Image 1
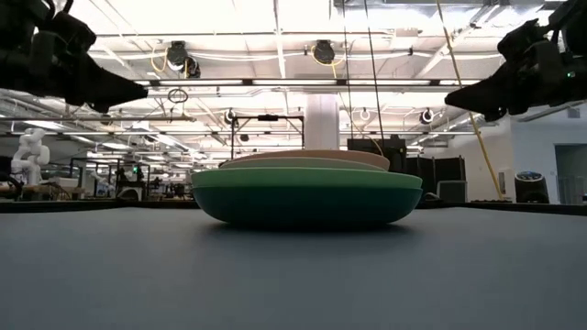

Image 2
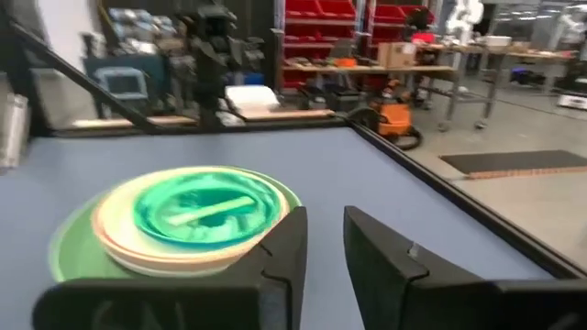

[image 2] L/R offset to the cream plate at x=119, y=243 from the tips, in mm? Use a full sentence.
The arm's lateral step to align the jaws with the cream plate at x=119, y=243 is 150 mm to the left.

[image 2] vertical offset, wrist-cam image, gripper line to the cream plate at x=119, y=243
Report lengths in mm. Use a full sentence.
In the gripper frame, the vertical correction needed to align with the cream plate at x=119, y=243 is 83 mm down.

